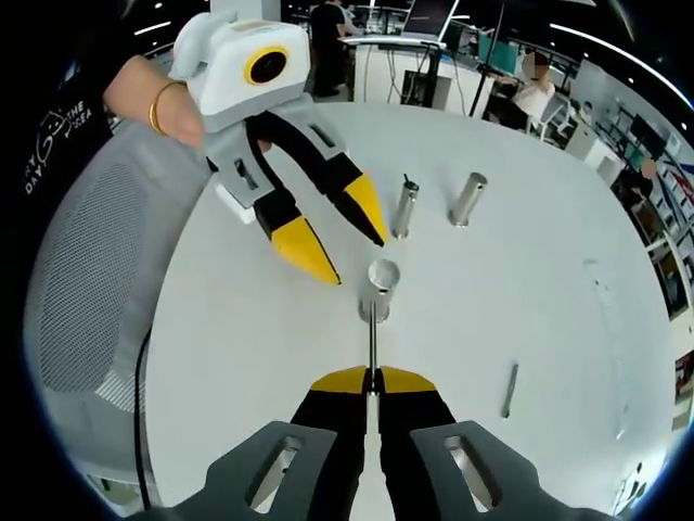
Seen from the camera, which is farther off, the point at (525, 256) or the point at (454, 347)?
The point at (525, 256)

Is the point at (406, 167) farther from the camera than the point at (245, 208), or is it the other way around?
The point at (406, 167)

the depth at the point at (477, 287)?
201 mm

How far does the camera sit from the point at (344, 233)?
227 mm

Distance of the point at (175, 173) from the lens?
231 mm

